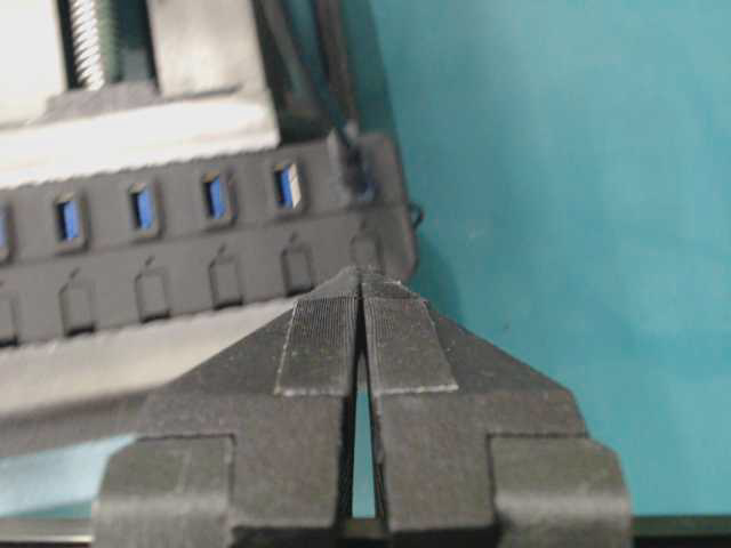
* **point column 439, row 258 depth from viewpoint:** 27.0 cm.
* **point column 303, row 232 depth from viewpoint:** 21.3 cm.
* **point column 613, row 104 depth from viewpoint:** 28.3 cm.
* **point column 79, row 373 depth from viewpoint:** 20.2 cm.
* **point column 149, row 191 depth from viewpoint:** 21.0 cm.
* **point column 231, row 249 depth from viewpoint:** 21.0 cm.
